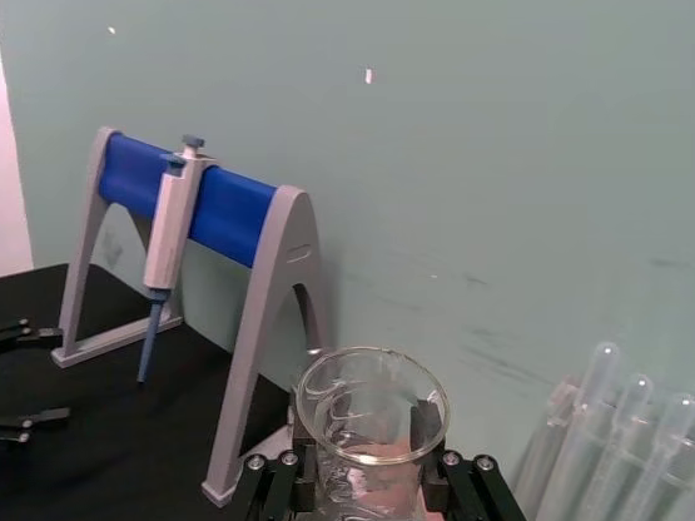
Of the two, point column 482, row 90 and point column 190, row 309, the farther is point column 190, row 309.
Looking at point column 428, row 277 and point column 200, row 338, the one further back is point column 200, row 338.
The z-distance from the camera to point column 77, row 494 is 41.6 centimeters.
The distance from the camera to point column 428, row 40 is 37.4 centimeters.
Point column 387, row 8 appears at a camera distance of 38.9 centimeters.
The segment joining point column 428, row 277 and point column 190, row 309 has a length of 38.9 centimeters.
